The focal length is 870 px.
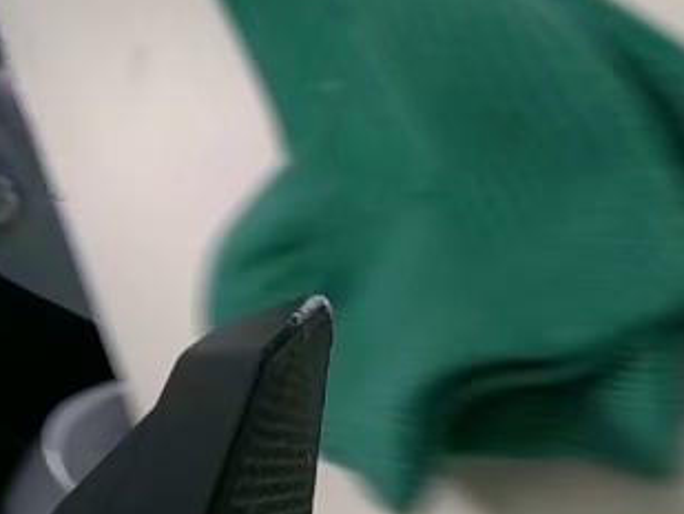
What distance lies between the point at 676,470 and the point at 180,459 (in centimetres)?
8.5

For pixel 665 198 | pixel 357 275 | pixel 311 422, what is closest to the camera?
pixel 311 422

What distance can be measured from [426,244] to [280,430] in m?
0.071

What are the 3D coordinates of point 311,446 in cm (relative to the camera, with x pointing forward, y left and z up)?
(9.8, 0.3, -2.1)

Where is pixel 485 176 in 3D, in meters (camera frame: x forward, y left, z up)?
(0.145, -0.024, 0.014)

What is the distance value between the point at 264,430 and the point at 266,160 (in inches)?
5.67

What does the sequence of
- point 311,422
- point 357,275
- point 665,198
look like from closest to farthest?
point 311,422, point 665,198, point 357,275

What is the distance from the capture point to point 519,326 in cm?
13.1

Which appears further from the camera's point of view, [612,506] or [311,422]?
[612,506]

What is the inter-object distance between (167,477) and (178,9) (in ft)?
0.740

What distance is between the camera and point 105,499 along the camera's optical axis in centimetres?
6.6

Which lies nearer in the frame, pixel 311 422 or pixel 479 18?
pixel 311 422

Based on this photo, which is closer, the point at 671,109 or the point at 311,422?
the point at 311,422

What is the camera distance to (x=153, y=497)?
65mm

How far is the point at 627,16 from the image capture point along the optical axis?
150 mm

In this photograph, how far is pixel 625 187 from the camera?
130 mm

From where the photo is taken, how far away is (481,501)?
0.141 m

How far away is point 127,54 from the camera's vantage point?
0.915 feet

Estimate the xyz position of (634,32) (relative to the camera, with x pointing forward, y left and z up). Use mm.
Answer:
(145, -51, 39)

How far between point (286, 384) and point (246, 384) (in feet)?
0.034

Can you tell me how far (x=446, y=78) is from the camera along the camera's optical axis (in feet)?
0.503

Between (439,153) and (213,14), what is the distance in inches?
5.11

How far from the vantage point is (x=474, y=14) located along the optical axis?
15.4cm
